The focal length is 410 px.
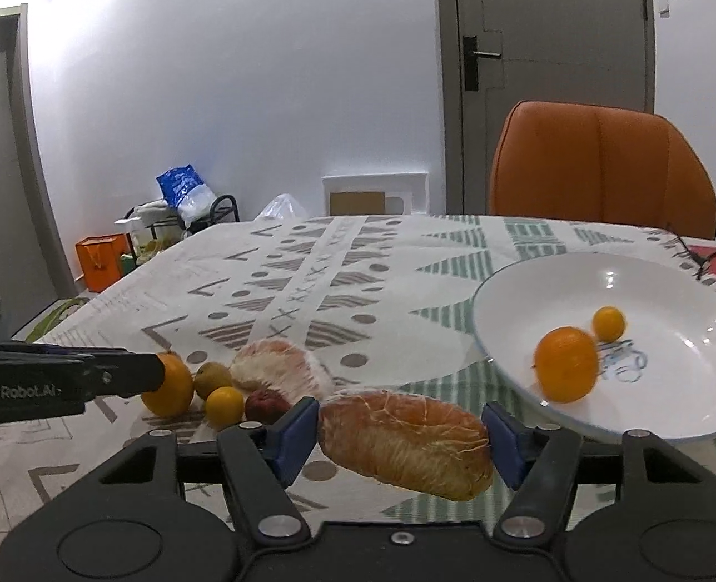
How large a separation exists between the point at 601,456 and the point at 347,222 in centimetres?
49.8

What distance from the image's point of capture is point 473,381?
0.240 meters

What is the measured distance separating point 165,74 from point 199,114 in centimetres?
31.7

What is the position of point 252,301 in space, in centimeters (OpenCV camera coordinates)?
(-9.5, 0.9, 36.5)

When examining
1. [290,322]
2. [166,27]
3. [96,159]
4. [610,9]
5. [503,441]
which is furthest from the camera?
[96,159]

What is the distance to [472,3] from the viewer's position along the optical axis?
1295 millimetres

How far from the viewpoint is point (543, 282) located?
29.3 centimetres

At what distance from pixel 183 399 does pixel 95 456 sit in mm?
76

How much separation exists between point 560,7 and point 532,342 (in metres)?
1.625

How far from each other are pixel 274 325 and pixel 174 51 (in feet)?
6.541

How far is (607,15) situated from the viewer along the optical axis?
115.0 cm

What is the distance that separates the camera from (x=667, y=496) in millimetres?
50

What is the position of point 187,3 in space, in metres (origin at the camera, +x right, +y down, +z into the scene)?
(-0.868, -1.388, 1.528)

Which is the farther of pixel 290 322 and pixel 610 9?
pixel 610 9

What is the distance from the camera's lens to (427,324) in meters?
0.304

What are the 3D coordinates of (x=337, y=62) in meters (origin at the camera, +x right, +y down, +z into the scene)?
(-0.105, -0.949, 1.545)

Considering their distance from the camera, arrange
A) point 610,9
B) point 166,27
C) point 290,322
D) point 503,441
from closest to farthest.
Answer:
point 503,441 → point 290,322 → point 610,9 → point 166,27

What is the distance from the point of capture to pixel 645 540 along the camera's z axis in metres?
0.042

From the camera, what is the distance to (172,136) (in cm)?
187.0

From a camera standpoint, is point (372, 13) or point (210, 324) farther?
point (372, 13)

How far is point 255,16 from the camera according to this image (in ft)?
4.963

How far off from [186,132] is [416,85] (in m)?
1.132

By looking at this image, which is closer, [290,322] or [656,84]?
[290,322]
